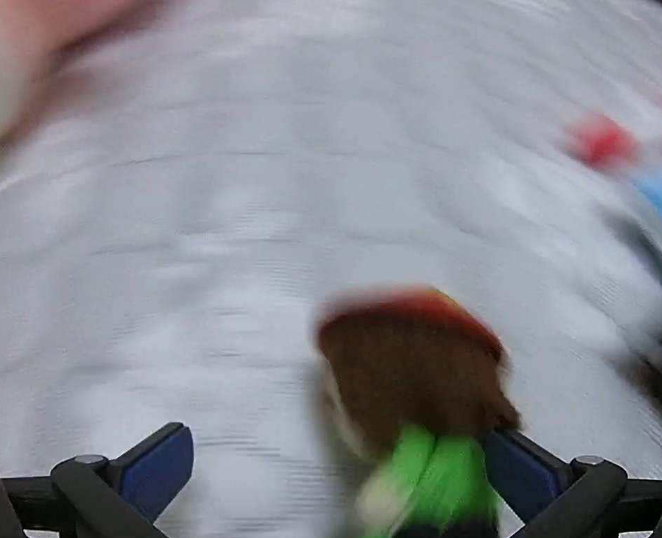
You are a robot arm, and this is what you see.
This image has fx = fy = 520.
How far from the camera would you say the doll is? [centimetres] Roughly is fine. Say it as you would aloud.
thirteen centimetres
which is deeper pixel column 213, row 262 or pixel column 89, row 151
pixel column 89, row 151
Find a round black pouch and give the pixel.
not found
